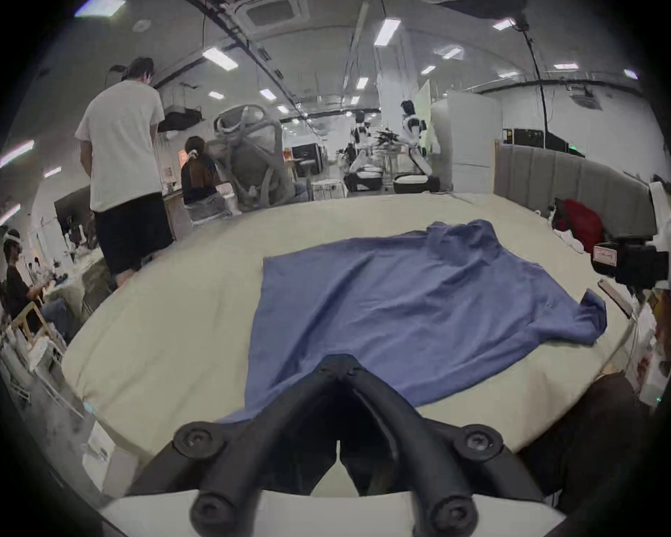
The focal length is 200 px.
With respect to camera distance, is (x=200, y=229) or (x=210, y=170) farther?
(x=210, y=170)

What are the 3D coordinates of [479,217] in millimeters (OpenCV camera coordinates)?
(571, -203, 657)

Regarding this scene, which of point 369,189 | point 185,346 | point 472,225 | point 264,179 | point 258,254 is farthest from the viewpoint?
point 369,189

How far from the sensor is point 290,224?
779 millimetres

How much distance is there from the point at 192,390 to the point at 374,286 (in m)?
0.35

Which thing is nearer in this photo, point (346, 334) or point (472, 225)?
point (346, 334)

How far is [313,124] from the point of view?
640.0 cm

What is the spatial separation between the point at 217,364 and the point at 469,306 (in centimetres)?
40.9

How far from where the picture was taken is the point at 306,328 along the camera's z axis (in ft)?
0.92

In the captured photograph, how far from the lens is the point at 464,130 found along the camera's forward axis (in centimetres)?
220.1

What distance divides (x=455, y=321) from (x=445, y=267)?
0.517 ft

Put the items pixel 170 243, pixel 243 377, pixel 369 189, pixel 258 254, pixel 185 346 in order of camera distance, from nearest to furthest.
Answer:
pixel 243 377
pixel 185 346
pixel 258 254
pixel 170 243
pixel 369 189

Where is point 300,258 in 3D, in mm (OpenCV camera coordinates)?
(-86, -23, 489)

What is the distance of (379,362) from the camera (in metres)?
0.24

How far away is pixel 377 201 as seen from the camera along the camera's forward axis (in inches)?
37.81

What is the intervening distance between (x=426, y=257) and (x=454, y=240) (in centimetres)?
8.6

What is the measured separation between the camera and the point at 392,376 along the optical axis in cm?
21.5

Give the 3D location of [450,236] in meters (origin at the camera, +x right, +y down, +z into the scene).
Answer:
(0.277, -0.079, 0.438)

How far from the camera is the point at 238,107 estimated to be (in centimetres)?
81.2

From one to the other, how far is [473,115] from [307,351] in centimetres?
368.9

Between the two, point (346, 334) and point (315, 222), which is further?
point (315, 222)

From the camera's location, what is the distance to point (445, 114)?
227.5cm

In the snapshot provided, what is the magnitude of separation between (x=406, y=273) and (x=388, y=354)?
19.6 cm
